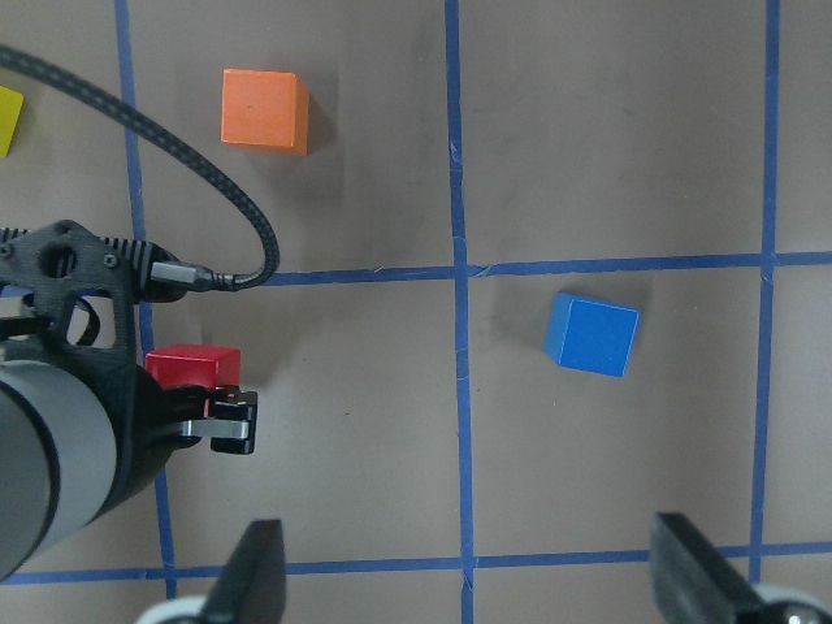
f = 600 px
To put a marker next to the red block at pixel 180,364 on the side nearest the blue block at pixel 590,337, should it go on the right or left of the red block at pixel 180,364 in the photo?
right
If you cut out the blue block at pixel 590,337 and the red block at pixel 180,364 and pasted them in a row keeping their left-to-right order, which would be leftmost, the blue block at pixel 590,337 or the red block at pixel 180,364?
the red block
